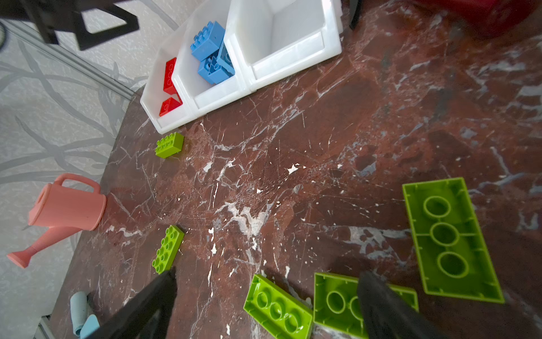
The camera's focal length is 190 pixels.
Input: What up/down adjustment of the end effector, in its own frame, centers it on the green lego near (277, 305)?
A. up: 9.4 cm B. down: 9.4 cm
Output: B
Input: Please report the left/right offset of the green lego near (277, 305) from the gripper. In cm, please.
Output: Right: 1.4 cm
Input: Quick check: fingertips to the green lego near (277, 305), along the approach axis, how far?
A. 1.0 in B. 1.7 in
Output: B
